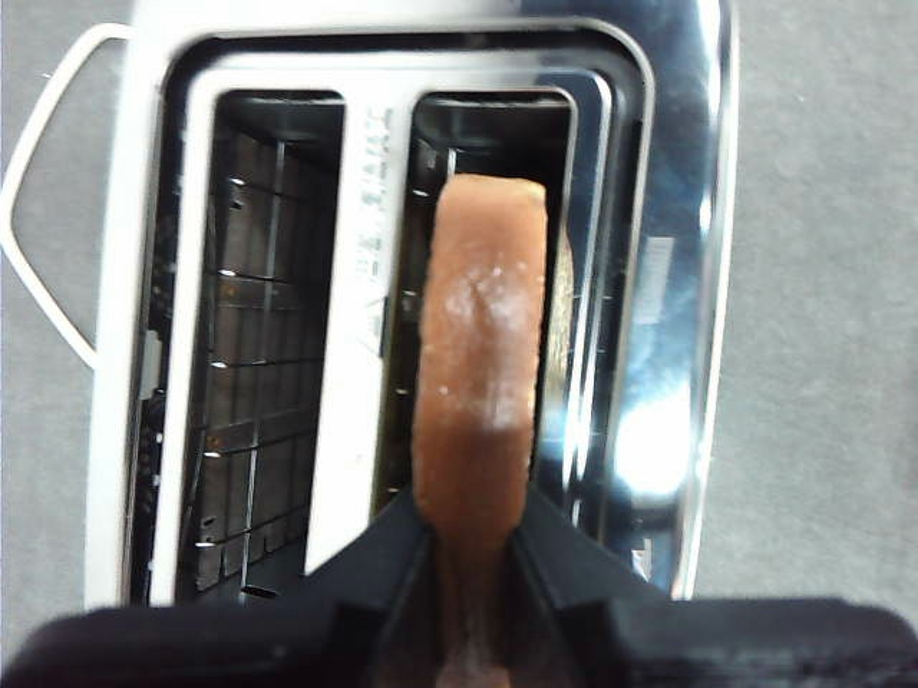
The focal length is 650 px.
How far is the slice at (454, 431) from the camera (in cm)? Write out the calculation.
Real span ~ 1.7 cm
Opposite edges: (413, 428), (532, 437)
Span in pixels = sqrt((532 - 413)**2 + (437 - 428)**2) = 119 px
Distance = focal length * real span / span in pixels = 650 * 1.7 / 119 = 9.3 cm
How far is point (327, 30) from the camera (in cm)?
15.6
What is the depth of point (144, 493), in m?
0.17
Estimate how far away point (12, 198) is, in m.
0.42
